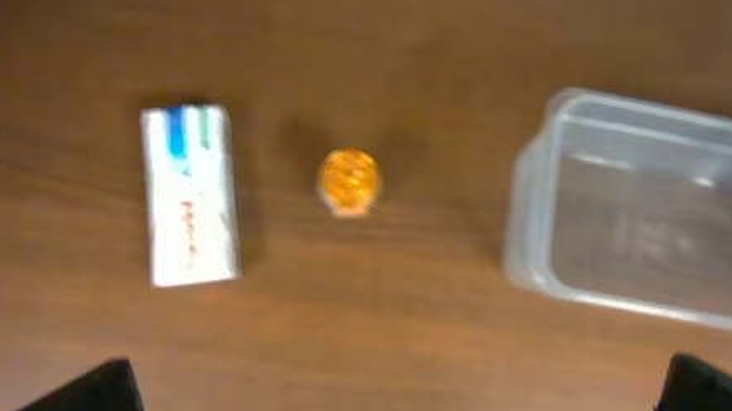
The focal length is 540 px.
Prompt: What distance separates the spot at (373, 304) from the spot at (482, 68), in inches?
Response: About 8.3 inches, straight-line.

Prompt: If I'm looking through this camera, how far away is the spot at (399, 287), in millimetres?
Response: That's 399 millimetres.

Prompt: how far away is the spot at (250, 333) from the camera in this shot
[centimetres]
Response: That's 38.8 centimetres.

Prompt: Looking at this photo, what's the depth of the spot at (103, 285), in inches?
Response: Close to 15.4 inches.

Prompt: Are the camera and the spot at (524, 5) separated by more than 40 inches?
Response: nope

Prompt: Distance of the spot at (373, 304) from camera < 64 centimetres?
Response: yep

